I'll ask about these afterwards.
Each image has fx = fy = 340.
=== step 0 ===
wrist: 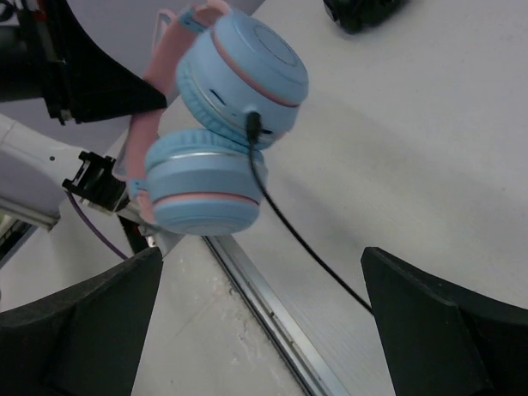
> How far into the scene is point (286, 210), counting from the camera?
Roughly 48.2 cm.
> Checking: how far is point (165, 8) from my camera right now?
Roughly 69.4 cm.
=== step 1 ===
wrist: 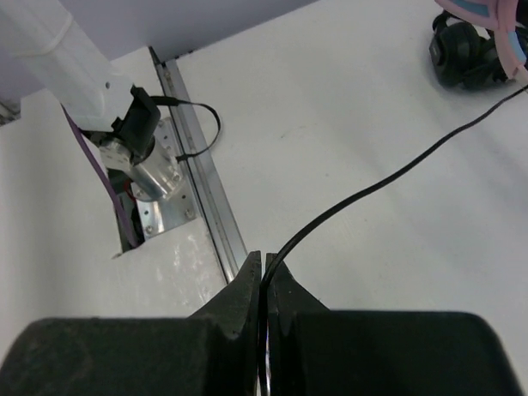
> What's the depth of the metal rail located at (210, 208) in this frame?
Roughly 49.5 cm.
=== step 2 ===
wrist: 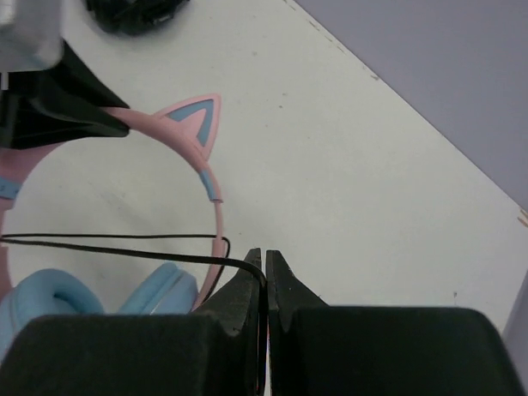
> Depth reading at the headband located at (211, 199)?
Roughly 25.3 cm.
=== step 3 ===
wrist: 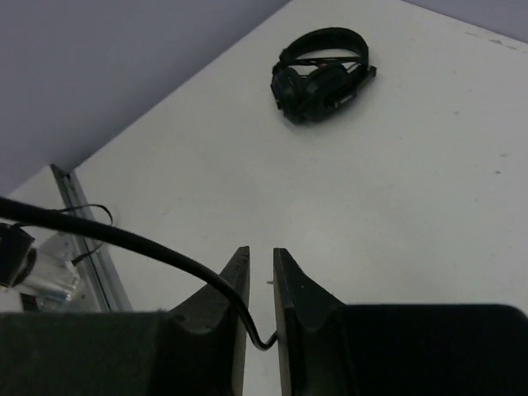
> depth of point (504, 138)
Roughly 43.5 cm.
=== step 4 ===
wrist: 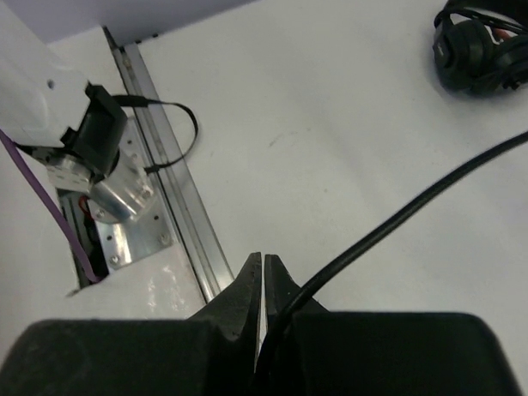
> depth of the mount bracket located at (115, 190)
Roughly 37.0 cm.
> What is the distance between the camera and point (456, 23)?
Roughly 44.3 cm.
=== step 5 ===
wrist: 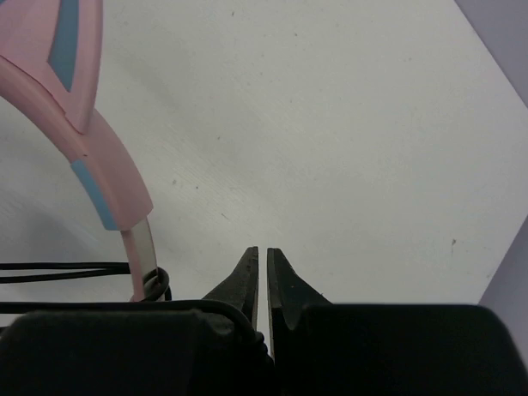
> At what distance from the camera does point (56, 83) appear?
Roughly 9.1 cm.
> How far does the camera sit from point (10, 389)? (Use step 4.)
Roughly 2.9 cm.
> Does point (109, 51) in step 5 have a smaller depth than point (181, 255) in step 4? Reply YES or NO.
YES.
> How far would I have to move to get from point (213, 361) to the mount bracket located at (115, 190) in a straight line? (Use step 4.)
Roughly 36.9 cm.
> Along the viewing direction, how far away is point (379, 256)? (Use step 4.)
Roughly 38.9 cm.
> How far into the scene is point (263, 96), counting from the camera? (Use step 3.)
Roughly 62.1 cm.
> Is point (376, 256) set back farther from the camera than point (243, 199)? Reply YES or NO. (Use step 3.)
NO.
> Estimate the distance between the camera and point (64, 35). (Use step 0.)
Roughly 26.3 cm.
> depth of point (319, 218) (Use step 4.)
Roughly 41.1 cm.
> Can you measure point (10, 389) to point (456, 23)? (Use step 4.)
Roughly 55.6 cm.
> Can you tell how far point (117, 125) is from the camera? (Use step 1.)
Roughly 36.5 cm.
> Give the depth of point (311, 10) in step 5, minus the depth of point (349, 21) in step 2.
-22.9 cm.
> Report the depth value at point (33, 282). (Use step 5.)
Roughly 29.6 cm.
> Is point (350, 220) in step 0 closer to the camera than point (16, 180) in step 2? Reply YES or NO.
NO.
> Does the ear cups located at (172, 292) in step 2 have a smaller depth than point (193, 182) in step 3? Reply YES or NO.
YES.
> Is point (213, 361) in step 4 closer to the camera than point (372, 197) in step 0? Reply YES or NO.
YES.
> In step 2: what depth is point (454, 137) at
Roughly 64.9 cm.
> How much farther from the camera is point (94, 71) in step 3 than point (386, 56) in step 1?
8.6 cm.
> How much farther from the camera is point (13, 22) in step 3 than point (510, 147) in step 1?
8.0 cm.
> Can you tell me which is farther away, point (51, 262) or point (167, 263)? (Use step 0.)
Point (51, 262).
